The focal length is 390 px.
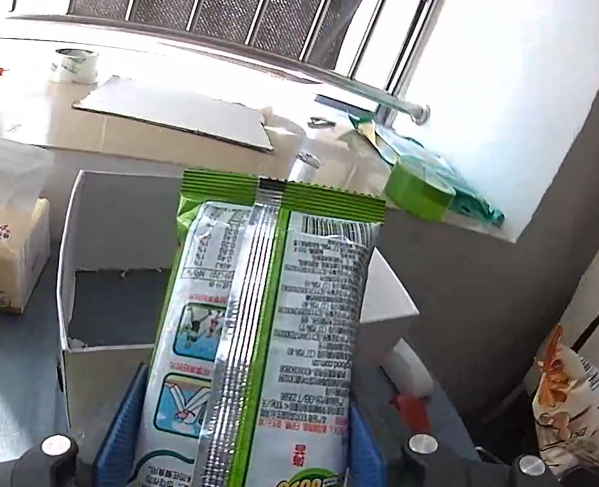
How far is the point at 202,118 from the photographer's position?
0.535 metres

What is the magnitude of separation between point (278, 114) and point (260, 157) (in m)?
0.262

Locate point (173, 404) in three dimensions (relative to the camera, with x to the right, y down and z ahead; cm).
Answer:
(-3.1, 4.0, 8.8)

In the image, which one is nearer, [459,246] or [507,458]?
[459,246]

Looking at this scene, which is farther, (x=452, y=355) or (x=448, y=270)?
(x=452, y=355)

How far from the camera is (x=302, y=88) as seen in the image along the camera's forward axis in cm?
88.3

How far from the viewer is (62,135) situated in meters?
0.360

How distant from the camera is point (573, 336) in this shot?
0.675m

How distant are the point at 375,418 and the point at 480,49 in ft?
3.186

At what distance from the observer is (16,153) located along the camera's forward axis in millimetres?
271

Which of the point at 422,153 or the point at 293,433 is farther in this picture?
the point at 422,153

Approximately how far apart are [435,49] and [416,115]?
20.2 centimetres

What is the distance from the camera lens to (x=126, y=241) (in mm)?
374

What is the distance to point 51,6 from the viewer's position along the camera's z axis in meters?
0.549

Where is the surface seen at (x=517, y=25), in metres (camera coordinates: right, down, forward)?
(0.512, -0.491, 0.685)

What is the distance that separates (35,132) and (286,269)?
390mm

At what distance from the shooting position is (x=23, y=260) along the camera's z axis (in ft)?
0.917

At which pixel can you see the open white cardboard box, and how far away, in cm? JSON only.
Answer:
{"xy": [96, 266], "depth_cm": 37.3}
